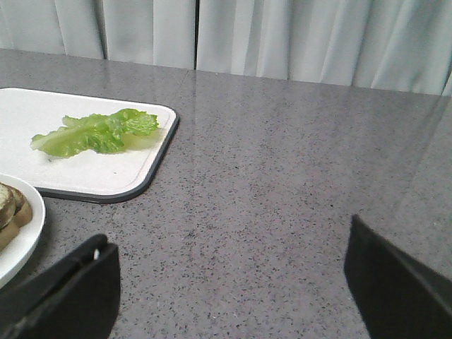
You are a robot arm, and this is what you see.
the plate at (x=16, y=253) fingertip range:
10.4 inches
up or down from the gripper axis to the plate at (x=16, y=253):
down
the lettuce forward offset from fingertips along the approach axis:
13.5 inches
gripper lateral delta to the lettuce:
6.8 inches to the left
